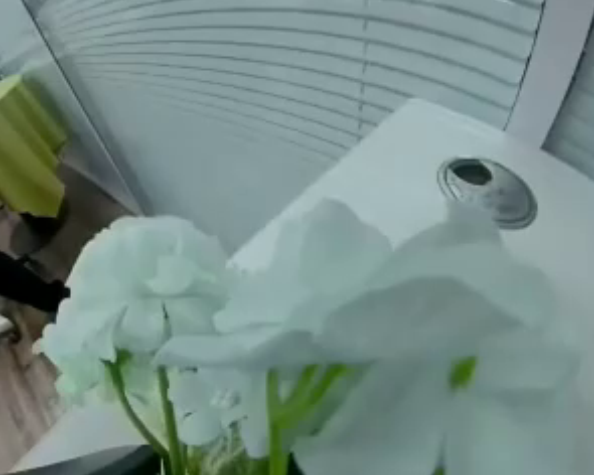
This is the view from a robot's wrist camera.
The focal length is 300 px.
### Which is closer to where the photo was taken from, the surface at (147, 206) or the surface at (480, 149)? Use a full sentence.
Comparing the surface at (147, 206) and the surface at (480, 149), the smaller distance from the camera belongs to the surface at (480, 149).

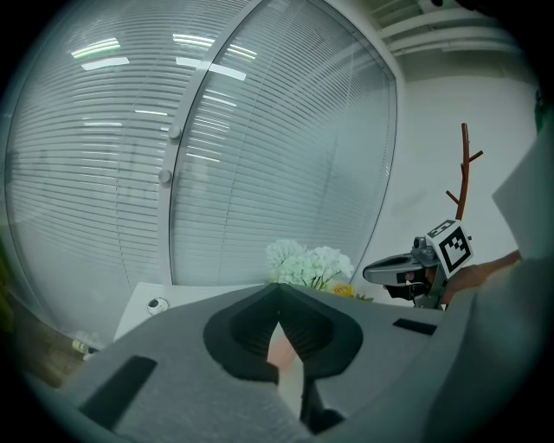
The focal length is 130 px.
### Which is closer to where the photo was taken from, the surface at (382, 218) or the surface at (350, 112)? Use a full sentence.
Comparing the surface at (382, 218) and the surface at (350, 112), the smaller distance from the camera belongs to the surface at (350, 112).

